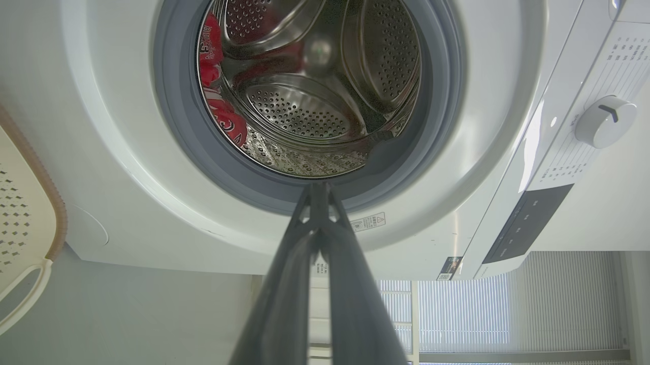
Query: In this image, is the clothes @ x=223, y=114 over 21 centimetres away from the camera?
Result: Yep
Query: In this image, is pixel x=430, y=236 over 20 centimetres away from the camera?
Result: Yep
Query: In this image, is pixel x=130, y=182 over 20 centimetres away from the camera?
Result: Yep
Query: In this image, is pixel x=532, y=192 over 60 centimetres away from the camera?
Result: Nope
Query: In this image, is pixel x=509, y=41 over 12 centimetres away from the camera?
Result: Yep
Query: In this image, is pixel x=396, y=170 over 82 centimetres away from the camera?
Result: Nope
